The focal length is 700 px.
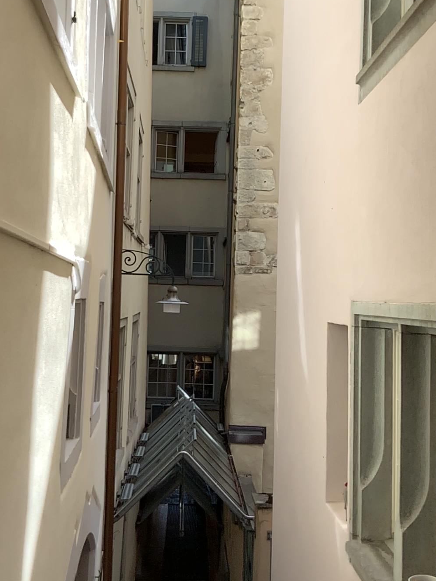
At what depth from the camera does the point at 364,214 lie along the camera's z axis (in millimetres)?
3894

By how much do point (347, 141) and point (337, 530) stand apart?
2310 millimetres

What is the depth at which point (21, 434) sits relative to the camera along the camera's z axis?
2.85 metres

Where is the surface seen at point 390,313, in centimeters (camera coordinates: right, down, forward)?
(80, 10, 331)

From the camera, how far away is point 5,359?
8.07 ft

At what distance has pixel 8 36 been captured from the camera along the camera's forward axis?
2246mm

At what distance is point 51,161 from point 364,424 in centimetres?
221

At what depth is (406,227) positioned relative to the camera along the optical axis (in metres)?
3.15

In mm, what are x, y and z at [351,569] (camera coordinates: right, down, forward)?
(699, 1472, 3823)

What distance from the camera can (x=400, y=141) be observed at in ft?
10.7

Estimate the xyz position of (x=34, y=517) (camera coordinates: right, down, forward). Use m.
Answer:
(-0.85, 1.05, 3.29)

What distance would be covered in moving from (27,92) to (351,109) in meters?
2.26

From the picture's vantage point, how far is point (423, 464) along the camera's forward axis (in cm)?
320

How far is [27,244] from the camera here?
268 cm

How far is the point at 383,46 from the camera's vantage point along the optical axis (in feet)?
11.3
